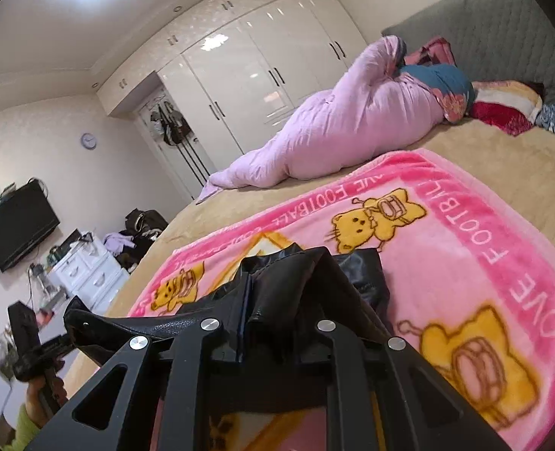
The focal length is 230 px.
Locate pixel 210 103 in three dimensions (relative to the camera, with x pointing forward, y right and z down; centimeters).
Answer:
(236.3, -76.6, -142.6)

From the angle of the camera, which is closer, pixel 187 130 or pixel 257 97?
pixel 257 97

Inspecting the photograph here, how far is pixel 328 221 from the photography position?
56.7 cm

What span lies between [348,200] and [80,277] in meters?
1.836

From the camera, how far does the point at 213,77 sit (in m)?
2.214

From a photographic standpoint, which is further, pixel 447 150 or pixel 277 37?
pixel 277 37

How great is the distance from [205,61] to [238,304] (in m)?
2.902

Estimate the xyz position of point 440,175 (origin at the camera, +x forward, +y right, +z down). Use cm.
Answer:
(44.8, 39.4, -11.7)

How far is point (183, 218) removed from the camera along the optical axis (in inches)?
59.85

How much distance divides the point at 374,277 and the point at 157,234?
2249 mm

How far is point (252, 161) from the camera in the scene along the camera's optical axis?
3.792 ft

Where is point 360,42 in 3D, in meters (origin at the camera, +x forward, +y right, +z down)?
(1.942, 0.996, -2.112)

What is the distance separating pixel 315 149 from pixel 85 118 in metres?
3.007

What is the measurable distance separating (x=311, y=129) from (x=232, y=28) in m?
2.308

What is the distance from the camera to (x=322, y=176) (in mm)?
894

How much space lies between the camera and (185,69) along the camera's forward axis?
2.142 meters

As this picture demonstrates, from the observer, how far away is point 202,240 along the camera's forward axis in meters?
0.901

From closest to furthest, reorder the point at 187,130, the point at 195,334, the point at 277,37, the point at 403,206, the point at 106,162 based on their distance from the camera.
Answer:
the point at 195,334 < the point at 403,206 < the point at 277,37 < the point at 106,162 < the point at 187,130

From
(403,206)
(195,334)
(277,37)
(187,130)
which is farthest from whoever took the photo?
(187,130)

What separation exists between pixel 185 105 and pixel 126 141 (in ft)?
3.624

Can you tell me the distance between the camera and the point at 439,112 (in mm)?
669

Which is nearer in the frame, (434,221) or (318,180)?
(434,221)

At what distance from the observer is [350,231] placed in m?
0.489
